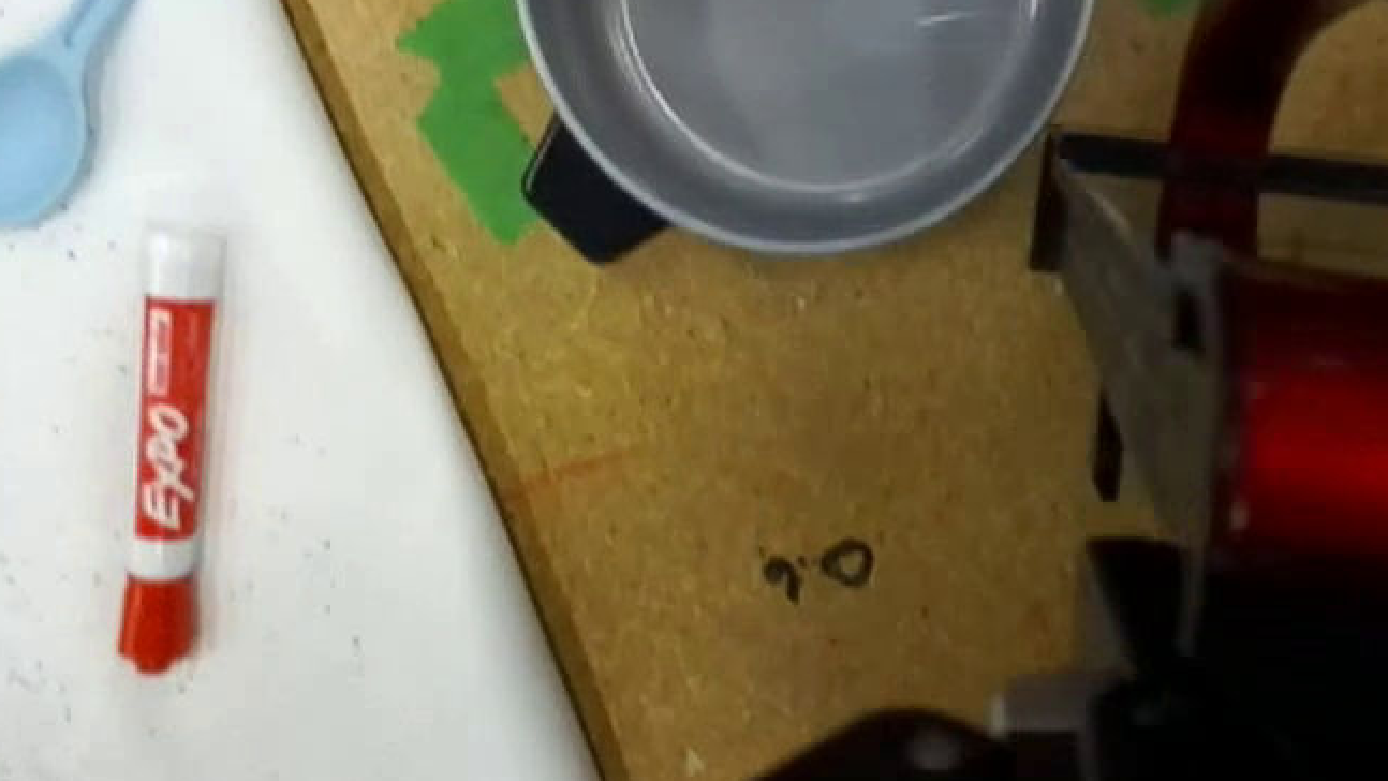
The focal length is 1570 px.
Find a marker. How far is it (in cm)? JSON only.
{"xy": [179, 249], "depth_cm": 39.8}
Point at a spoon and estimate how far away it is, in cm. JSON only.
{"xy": [26, 125], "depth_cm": 40.1}
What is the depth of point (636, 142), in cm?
36.1
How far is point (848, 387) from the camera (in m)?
0.409
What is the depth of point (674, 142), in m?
0.383
